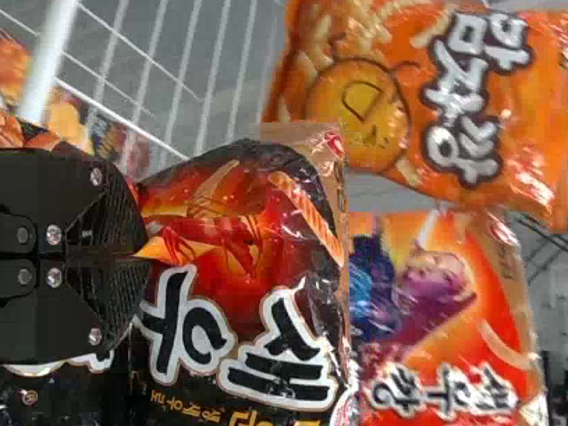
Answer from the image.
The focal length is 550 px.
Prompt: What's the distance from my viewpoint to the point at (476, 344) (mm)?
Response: That's 319 millimetres.

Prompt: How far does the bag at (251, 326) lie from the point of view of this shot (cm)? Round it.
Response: Roughly 20 centimetres from the viewpoint.

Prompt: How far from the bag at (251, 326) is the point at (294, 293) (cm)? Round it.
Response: Around 2 centimetres.

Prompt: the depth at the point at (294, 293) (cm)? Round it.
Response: I'd estimate 20 centimetres.

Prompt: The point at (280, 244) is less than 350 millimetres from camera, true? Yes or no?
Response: Yes.

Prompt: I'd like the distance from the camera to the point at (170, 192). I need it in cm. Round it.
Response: Its depth is about 23 centimetres.

